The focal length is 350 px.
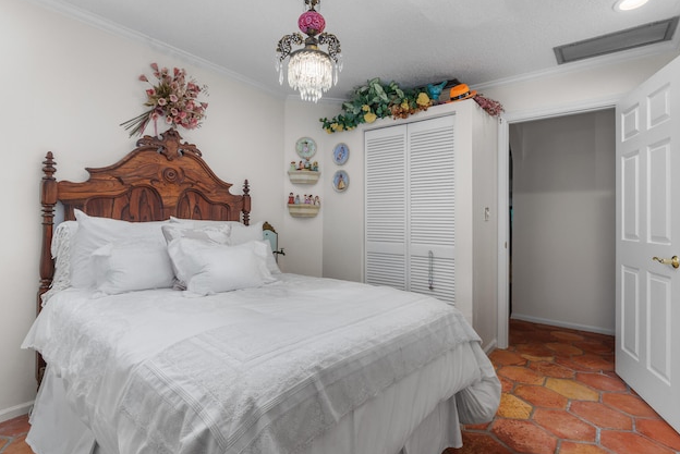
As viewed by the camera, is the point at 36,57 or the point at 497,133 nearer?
the point at 36,57

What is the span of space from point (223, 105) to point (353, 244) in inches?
72.4

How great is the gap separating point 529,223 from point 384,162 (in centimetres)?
211

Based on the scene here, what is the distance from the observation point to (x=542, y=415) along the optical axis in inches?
85.4

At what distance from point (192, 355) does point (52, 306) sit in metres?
1.34

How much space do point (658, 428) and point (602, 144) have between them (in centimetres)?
289

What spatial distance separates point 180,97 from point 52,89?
0.81m

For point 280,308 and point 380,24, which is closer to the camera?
point 280,308

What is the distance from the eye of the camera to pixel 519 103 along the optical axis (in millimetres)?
3285

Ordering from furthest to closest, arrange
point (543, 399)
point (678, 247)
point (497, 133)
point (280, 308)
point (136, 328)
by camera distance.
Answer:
point (497, 133), point (543, 399), point (678, 247), point (280, 308), point (136, 328)

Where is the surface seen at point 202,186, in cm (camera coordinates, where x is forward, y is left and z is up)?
(297, 116, 34)

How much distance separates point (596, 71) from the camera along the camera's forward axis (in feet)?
9.63

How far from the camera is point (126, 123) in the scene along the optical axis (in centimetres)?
261

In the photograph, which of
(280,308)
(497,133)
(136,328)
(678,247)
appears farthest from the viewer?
(497,133)

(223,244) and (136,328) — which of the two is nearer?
(136,328)

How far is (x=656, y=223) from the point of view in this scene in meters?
2.22

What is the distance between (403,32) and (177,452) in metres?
2.70

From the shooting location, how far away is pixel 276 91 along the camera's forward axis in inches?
145

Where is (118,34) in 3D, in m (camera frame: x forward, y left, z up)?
(2.55, 1.60, 1.40)

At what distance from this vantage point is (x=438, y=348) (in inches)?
62.5

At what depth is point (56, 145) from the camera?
89.6 inches

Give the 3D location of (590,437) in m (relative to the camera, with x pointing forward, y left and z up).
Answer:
(1.94, -1.39, -1.17)

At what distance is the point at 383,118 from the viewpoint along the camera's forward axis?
3.45 metres
